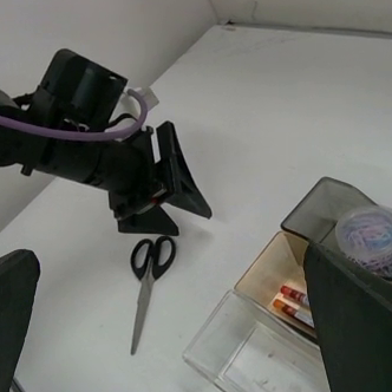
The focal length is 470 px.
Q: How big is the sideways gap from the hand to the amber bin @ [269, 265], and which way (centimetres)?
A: 9.0 centimetres right.
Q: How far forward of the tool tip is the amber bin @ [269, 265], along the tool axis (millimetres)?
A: 167 millimetres.
